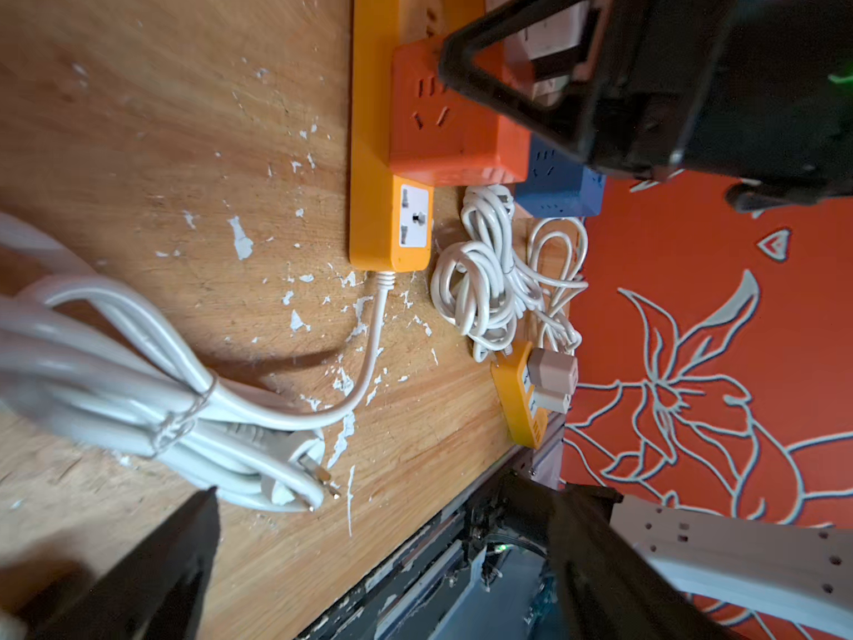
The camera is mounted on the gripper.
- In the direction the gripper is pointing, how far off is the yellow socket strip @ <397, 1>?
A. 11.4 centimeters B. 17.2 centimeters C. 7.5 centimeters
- B
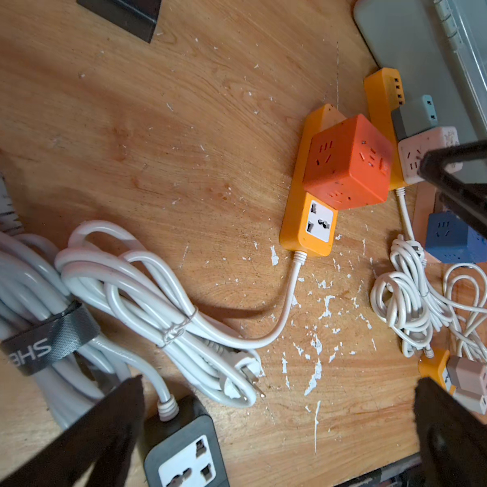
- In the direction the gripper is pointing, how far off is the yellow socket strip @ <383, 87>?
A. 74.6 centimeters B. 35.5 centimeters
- B
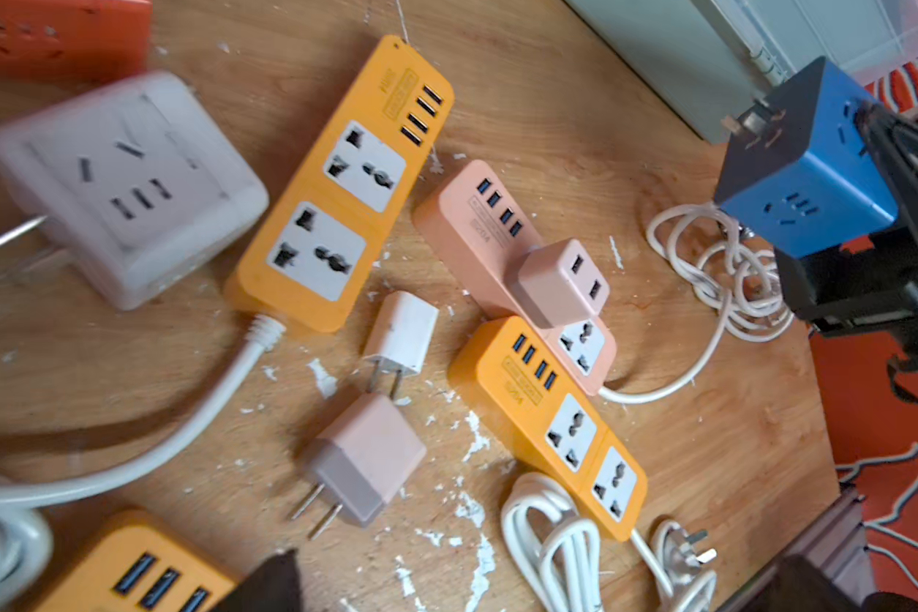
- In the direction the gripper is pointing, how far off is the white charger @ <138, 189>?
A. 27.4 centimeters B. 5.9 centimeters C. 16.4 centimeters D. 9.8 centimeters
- D
